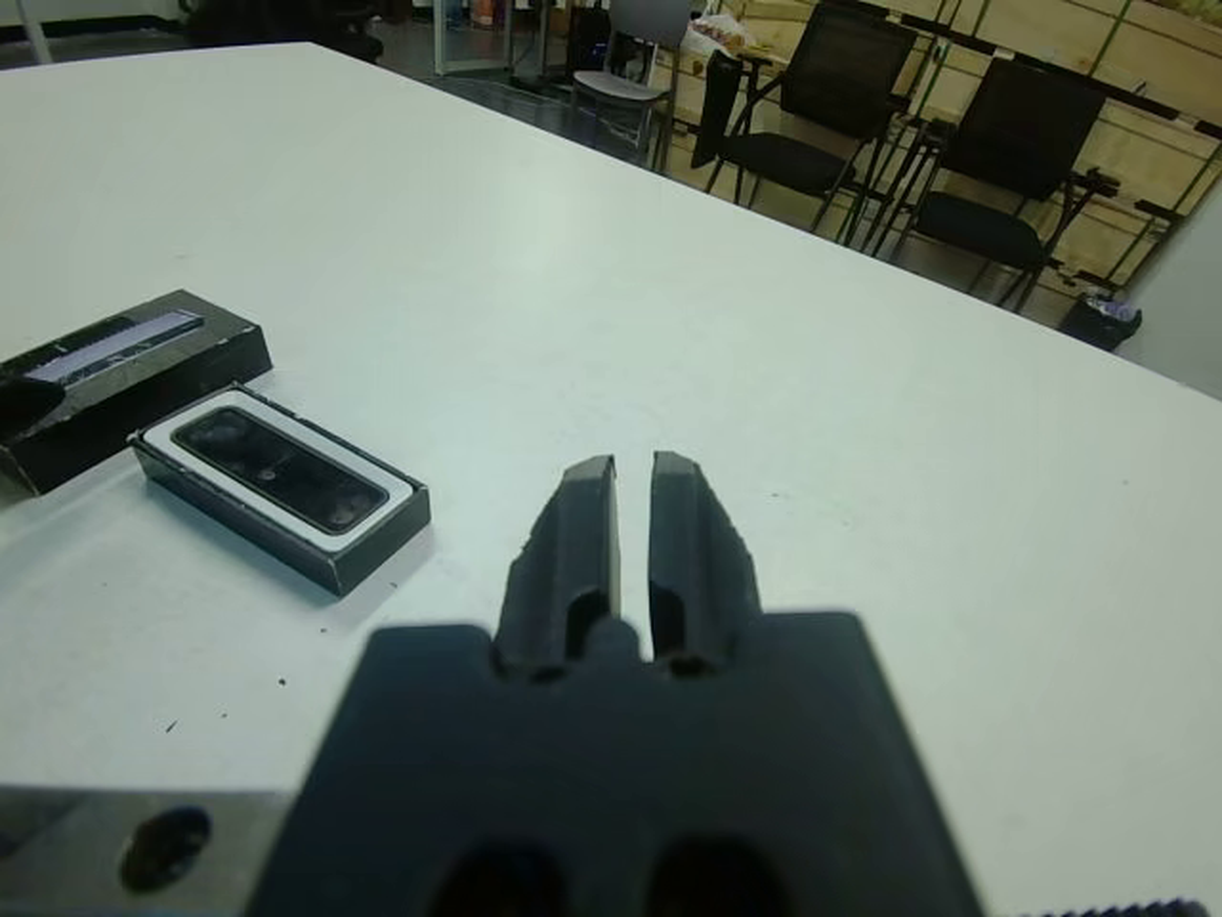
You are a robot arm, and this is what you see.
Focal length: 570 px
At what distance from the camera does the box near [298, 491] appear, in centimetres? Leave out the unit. 21.4
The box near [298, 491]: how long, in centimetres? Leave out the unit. 10.7
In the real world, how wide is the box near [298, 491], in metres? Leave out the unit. 0.052
